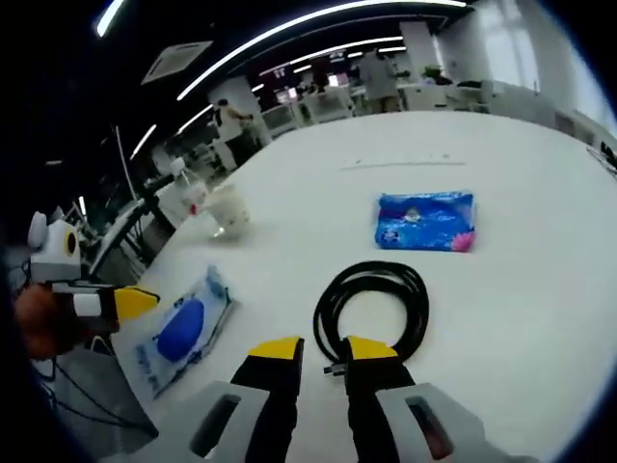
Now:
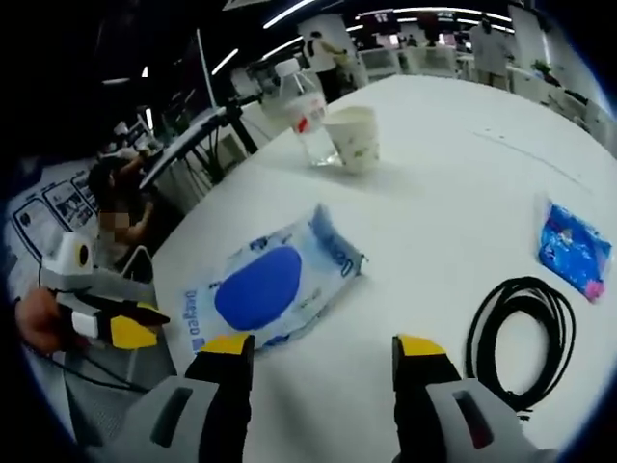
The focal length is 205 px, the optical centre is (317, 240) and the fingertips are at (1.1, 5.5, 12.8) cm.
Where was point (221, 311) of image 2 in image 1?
[162, 352]
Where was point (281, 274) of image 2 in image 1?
[193, 317]
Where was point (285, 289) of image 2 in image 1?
[196, 326]
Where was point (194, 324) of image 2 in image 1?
[146, 367]
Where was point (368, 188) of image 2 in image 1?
[244, 245]
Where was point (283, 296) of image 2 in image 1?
[195, 331]
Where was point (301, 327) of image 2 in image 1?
[205, 345]
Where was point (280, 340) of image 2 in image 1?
[196, 357]
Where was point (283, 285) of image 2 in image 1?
[195, 324]
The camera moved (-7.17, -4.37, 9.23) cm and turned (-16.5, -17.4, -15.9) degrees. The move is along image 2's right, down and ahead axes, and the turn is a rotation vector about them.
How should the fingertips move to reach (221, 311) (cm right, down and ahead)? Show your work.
Match in image 1: (162, 352)
Lens distortion: too large to triangulate
Estimated depth ≈ 19.7 cm
Right of the camera ≈ -10.5 cm
Down from the camera ≈ 7.7 cm
From the fingertips = (right, down, depth) − fingertips = (-10.5, 7.7, 19.7) − (1.1, 5.5, 12.8) = (-11.6, 2.2, 6.9) cm
Between the fingers? no
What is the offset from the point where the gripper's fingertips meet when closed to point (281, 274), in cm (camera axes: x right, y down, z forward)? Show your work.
Match in image 1: (193, 317)
Lens distortion: too large to triangulate
Estimated depth ≈ 19.8 cm
Right of the camera = (x − centre x) × depth / focal length = (281 − 317) × 19.8 / 205 = -3.5 cm
Down from the camera = (y − centre y) × depth / focal length = (274 − 240) × 19.8 / 205 = 3.3 cm
From the fingertips = (right, down, depth) − fingertips = (-3.5, 3.3, 19.8) − (1.1, 5.5, 12.8) = (-4.6, -2.2, 7.0) cm
Between the fingers? no
